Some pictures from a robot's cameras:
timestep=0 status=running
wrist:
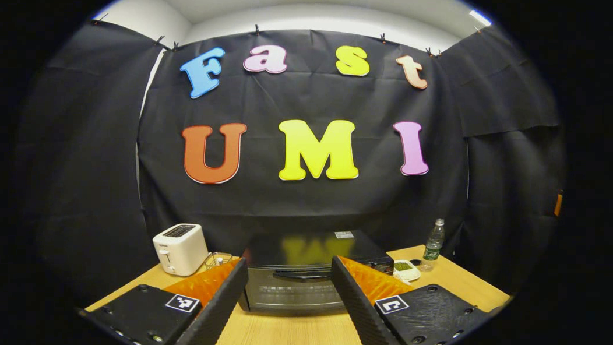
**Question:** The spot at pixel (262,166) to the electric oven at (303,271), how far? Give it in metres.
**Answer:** 0.540 meters

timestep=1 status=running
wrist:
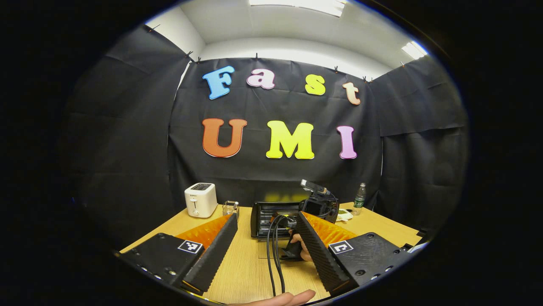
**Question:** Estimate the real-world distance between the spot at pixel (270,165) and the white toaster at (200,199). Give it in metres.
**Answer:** 0.491 meters

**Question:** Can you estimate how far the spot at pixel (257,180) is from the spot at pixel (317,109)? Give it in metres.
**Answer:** 0.736 meters

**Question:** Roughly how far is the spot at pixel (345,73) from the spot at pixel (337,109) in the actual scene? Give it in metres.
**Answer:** 0.523 meters

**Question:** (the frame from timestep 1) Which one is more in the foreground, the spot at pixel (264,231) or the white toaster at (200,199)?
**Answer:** The spot at pixel (264,231)

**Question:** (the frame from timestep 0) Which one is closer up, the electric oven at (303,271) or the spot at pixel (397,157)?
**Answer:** The electric oven at (303,271)

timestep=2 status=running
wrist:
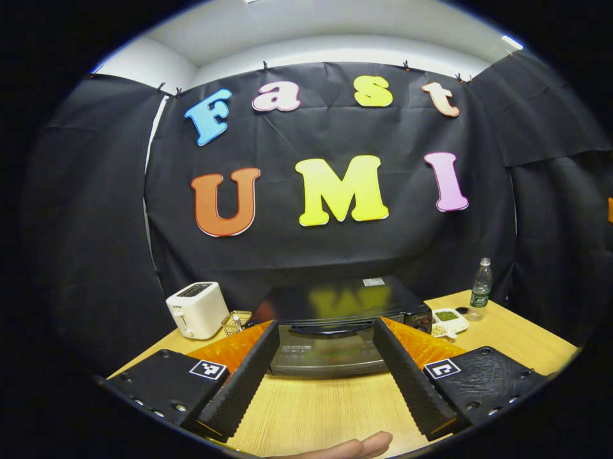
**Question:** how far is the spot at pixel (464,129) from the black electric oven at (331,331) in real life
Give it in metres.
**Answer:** 1.039 meters

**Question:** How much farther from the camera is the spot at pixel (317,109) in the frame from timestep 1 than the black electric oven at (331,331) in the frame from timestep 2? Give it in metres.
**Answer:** 0.672 meters

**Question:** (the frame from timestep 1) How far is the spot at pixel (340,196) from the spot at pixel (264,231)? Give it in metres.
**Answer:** 0.718 meters

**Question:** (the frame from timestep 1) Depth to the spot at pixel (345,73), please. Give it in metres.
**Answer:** 0.920 meters

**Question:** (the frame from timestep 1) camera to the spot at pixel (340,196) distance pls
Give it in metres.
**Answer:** 0.890 meters

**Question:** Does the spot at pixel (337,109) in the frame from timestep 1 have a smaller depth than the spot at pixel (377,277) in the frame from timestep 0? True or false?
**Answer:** False

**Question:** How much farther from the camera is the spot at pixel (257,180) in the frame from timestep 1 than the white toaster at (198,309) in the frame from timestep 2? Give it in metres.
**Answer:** 0.382 meters

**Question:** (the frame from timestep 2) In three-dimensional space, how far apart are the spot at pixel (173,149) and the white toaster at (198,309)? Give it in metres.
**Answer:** 0.784 meters

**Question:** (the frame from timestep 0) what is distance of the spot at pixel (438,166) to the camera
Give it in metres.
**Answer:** 0.774 meters

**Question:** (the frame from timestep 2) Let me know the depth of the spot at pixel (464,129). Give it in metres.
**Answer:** 0.613 meters

